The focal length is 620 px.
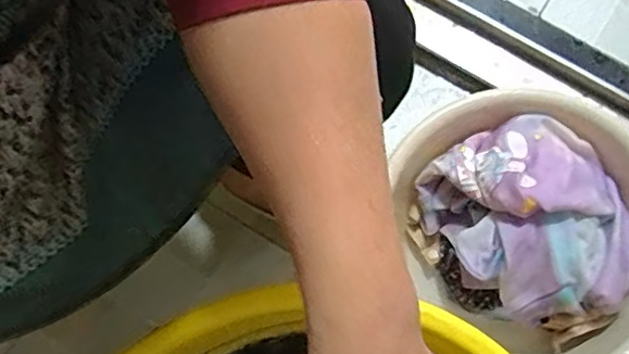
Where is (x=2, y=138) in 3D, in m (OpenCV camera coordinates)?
(-0.170, -0.020, 0.381)

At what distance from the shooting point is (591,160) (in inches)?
25.84

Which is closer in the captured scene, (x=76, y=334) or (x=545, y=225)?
(x=545, y=225)

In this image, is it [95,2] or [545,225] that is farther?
[545,225]

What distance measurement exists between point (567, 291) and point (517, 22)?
0.38m

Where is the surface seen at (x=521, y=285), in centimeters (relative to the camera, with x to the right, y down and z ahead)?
(21.6, 11.2, 61.4)

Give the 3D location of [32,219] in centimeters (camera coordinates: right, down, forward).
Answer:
(-18.8, 3.1, 45.6)

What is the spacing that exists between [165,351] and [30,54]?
190 millimetres

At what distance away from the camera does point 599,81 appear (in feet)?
2.34

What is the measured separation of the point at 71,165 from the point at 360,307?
263 mm

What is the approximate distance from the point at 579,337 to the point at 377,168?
1.583 feet

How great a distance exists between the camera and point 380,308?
0.25m

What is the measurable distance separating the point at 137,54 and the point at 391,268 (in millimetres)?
206

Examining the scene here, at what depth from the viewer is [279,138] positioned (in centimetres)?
26.5

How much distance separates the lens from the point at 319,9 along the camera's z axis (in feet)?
0.87

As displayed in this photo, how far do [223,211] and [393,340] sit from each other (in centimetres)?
54.4

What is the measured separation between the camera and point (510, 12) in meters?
0.81

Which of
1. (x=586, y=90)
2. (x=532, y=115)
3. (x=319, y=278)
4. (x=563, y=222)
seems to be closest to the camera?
(x=319, y=278)

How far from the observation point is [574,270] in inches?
23.43

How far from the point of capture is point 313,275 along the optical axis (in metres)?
0.25

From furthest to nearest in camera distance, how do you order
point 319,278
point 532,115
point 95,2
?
point 532,115, point 95,2, point 319,278

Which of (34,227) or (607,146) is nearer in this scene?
(34,227)

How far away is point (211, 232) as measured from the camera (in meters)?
0.78
